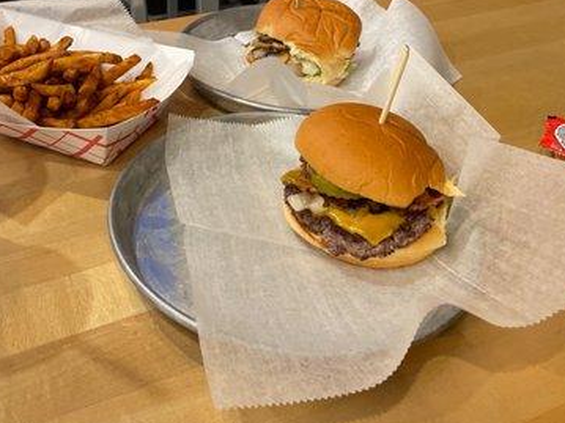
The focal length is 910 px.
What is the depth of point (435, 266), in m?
0.66
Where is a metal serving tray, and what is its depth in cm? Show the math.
Location: (164, 235)
Edges: (107, 209), (438, 332)
Span in pixels = sqrt((438 - 107)**2 + (332 - 209)**2) = 353 px
Physical span ~ 25.8 cm
Distance from the camera = focal length * physical span / span in pixels = 910 * 25.8 / 353 = 66.5 cm
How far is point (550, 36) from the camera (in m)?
0.99
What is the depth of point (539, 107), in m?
0.84
